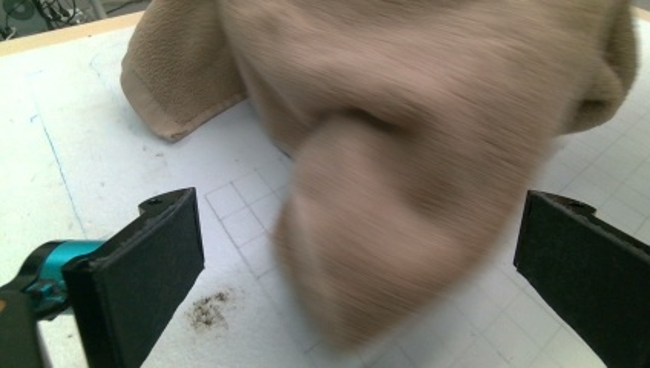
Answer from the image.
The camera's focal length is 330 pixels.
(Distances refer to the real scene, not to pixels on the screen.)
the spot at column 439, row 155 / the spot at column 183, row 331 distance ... 14.9 cm.
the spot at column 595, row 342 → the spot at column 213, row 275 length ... 16.8 cm.
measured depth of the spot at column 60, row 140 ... 24.8 cm.
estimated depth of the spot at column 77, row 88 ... 29.0 cm.
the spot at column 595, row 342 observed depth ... 7.1 cm.
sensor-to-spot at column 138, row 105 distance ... 24.2 cm.
